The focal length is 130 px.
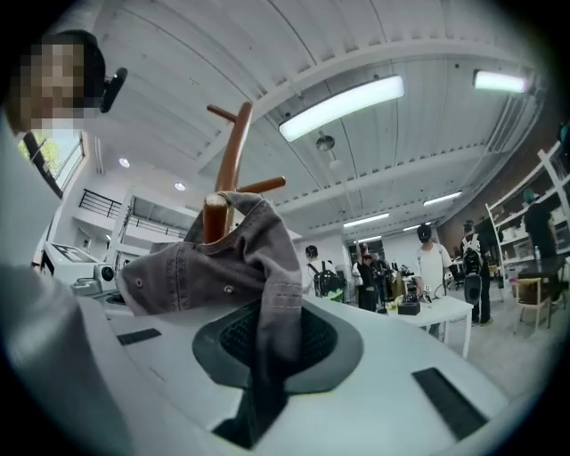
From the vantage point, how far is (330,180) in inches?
94.70

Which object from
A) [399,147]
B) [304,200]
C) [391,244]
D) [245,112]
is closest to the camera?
[245,112]

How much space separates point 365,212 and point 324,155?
279.2 centimetres

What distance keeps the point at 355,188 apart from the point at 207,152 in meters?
2.544

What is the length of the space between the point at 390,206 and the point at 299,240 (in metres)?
3.263

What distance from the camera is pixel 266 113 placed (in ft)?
3.994

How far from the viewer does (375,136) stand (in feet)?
4.758

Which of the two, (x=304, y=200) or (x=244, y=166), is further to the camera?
(x=304, y=200)

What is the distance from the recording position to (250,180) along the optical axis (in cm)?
233.2

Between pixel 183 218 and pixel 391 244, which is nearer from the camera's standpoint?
pixel 183 218

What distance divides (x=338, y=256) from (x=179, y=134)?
4.937m

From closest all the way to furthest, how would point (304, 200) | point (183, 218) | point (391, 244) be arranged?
point (183, 218) → point (304, 200) → point (391, 244)

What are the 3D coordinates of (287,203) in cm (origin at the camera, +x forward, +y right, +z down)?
(310.1, 6.8, -53.6)

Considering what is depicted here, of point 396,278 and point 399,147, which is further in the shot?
point 396,278

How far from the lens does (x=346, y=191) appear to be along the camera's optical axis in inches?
94.46

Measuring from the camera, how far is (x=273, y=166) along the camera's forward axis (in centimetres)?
203.1

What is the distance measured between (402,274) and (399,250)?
1.450m

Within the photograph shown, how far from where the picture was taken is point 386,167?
2004mm

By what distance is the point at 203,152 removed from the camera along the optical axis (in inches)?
62.05

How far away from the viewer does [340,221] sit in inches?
166.87

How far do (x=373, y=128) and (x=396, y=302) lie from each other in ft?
7.184

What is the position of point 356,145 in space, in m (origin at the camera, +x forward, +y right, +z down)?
(1.631, 1.044, -1.168)

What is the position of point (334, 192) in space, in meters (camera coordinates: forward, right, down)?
(2.543, 0.998, -0.671)
